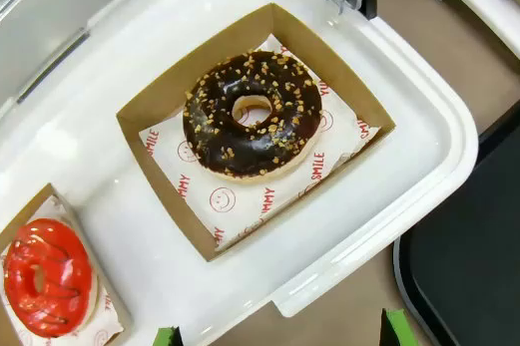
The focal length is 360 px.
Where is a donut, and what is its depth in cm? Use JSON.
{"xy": [270, 80], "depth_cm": 22.2}
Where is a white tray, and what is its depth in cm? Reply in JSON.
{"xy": [60, 138], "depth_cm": 28.7}
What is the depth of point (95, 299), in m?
0.249
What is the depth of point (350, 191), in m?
0.237
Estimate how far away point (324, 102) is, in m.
0.241
